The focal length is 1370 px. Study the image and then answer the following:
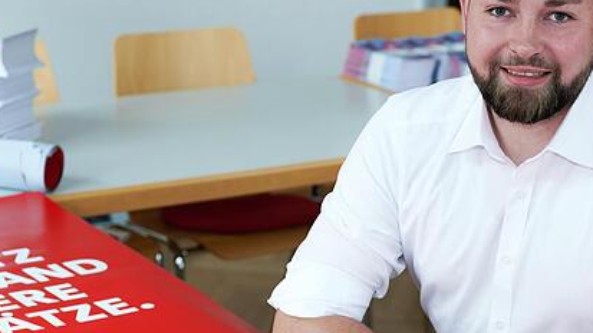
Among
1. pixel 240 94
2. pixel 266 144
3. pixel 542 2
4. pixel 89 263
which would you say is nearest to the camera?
pixel 542 2

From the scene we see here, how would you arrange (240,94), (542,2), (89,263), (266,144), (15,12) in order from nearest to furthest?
(542,2), (89,263), (266,144), (240,94), (15,12)

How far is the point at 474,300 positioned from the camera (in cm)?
184

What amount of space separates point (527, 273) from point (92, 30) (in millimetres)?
3085

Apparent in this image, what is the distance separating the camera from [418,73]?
3.24 meters

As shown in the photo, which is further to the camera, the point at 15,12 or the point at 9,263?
the point at 15,12

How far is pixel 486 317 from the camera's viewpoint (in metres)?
1.84

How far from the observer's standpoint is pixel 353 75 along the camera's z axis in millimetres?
3459

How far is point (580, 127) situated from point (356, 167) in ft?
1.03

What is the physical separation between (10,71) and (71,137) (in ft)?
0.73

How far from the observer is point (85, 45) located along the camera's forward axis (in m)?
4.62

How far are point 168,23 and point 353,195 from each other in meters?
3.03

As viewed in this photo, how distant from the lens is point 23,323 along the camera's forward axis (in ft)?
5.90

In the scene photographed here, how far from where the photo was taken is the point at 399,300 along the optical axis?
4.02 metres

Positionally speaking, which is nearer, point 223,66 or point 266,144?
point 266,144

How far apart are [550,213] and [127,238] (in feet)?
4.89

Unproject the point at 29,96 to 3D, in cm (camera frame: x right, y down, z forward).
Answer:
(-53, -14, 276)

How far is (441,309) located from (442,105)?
0.28 m

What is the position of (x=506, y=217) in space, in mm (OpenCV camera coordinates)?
(272, 66, 1768)

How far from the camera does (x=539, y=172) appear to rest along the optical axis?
1.75m

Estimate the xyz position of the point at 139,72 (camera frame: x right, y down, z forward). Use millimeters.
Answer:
(-389, -234, 3443)

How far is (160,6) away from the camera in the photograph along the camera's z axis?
474cm

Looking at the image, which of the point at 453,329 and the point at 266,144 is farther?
the point at 266,144
